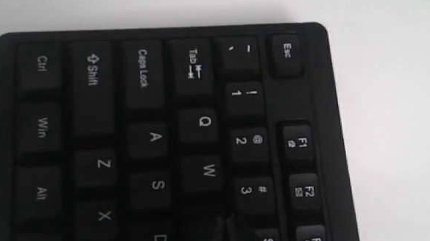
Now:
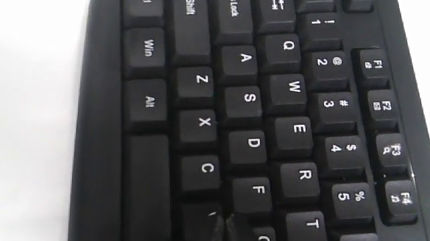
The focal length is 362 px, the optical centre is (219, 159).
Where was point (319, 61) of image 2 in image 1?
[237, 140]
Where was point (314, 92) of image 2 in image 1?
[230, 175]
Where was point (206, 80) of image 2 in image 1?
[108, 165]
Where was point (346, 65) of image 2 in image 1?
[268, 141]
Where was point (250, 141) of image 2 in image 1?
[156, 237]
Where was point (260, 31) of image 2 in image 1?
[173, 104]
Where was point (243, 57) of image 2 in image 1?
[152, 136]
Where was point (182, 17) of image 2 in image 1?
[83, 89]
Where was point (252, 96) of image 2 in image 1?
[161, 183]
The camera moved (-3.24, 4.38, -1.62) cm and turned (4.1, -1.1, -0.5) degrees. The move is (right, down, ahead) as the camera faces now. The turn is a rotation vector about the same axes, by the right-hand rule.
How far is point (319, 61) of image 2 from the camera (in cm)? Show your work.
Same point in image 1: (237, 140)
Lens distortion: small
With the camera's turn undone = (237, 140) rotated by (-4.1, 1.1, 0.5) degrees = (244, 166)
Shift in y = 166 - 61 = 105 px
Pixels from centre = 166 - 159 = 7 px
Depth = (focal length · move down - pixels from centre · move ahead) / shift = (362 · 4.38 - 7 · (-1.62)) / 105 = (1585.56 - (-11.34)) / 105 = 1596.9 / 105 = 15.2 cm
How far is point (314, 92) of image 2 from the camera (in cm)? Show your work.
Same point in image 1: (230, 175)
Lens distortion: small
With the camera's turn undone = (230, 175) rotated by (-4.1, 1.1, 0.5) degrees = (237, 201)
Shift in y = 201 - 92 = 109 px
Pixels from centre = 201 - 159 = 42 px
Depth = (focal length · move down - pixels from centre · move ahead) / shift = (362 · 4.38 - 42 · (-1.62)) / 109 = (1585.56 - (-68.04)) / 109 = 1653.6 / 109 = 15.2 cm
